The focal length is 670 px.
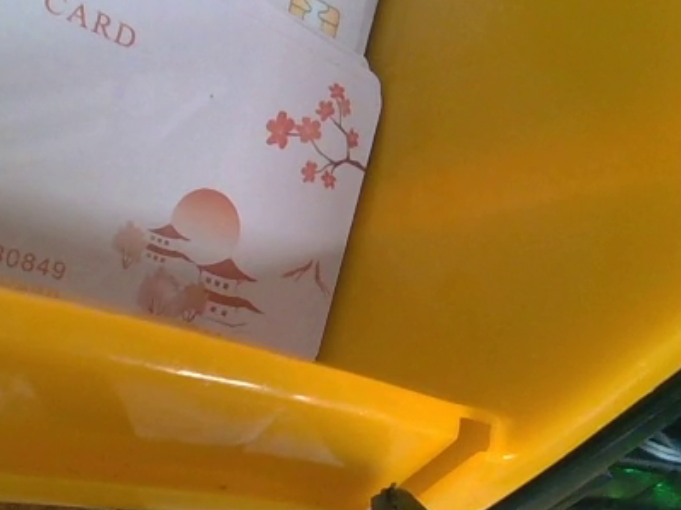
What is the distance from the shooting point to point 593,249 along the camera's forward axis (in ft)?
0.305

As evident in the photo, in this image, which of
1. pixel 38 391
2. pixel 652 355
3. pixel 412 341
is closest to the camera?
pixel 38 391

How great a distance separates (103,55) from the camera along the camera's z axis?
98mm

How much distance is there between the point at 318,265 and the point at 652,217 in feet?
0.178

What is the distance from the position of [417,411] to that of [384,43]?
77mm

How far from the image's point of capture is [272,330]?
0.116 m

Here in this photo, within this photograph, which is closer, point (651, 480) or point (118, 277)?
point (118, 277)

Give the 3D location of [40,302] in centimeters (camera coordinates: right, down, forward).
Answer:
(-2.7, 0.4, 5.8)

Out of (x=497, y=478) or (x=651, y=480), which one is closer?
(x=497, y=478)

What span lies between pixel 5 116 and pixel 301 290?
56 millimetres

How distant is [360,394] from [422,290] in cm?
3.4

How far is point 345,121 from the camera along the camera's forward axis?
12.5 cm

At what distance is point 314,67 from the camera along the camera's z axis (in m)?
0.121

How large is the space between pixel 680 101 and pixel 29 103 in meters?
0.086

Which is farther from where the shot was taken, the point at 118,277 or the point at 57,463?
the point at 118,277

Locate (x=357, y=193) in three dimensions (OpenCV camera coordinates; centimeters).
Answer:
(0.3, -1.1, 12.6)

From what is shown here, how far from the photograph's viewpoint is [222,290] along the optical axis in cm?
11.0

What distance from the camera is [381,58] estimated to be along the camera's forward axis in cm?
13.3

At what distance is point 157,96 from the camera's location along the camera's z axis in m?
0.103

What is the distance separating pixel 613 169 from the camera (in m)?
0.094

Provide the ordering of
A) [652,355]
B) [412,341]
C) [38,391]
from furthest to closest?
[412,341], [652,355], [38,391]

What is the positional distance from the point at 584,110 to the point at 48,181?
7.7cm

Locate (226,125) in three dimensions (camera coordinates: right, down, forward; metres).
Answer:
(-0.019, -0.021, 0.111)
